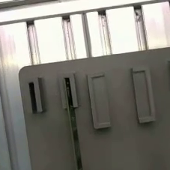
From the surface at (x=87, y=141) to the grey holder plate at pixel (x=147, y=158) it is 6.8 cm.
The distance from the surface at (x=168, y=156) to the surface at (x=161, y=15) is 15.5 cm.
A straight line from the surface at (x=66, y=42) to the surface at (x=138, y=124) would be 12.0 cm long.
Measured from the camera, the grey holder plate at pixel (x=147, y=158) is 31.7 cm away.
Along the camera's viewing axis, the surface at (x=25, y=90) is 29.8 cm out.
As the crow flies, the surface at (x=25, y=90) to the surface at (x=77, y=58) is 6.8 cm.
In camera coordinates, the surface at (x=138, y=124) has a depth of 31.8 cm.
